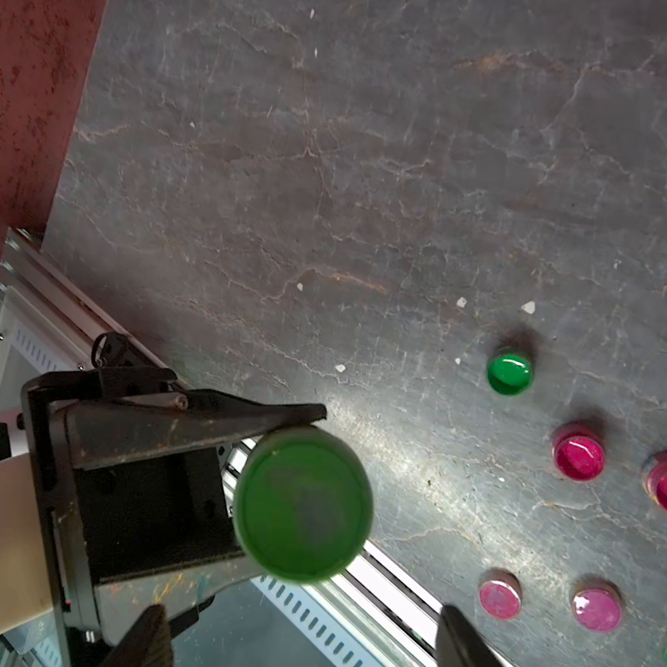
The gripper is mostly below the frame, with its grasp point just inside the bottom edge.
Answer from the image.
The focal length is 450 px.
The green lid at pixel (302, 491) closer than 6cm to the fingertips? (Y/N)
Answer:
Y
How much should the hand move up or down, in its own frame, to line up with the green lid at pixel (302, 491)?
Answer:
up 2.1cm
